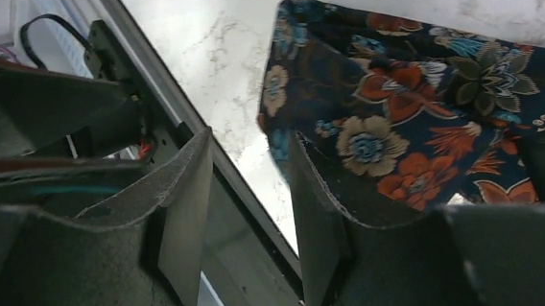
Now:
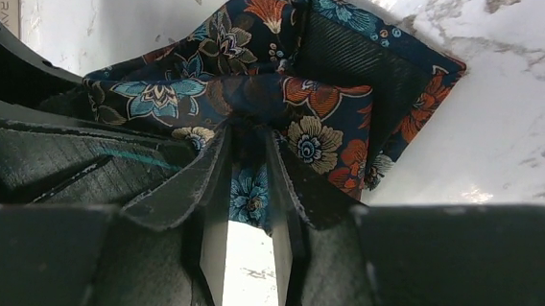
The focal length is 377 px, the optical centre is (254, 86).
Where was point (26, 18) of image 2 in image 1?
out of view
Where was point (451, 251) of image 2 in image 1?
on the gripper
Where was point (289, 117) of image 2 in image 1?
moved
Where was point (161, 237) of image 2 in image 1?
on the gripper
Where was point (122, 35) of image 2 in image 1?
out of view
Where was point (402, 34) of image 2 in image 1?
out of view
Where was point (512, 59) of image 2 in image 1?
out of view
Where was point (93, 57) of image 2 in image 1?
out of view
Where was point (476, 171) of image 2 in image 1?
out of view
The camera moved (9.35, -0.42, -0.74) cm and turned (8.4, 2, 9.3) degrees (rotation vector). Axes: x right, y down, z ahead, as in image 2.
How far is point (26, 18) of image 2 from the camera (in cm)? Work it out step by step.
Same point in image 1: out of view, so can't triangulate
Estimated depth: about 30.2 cm
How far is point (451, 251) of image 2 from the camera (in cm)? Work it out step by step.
Same point in image 1: it moves with the camera, so can't triangulate
Estimated depth: about 3.1 cm
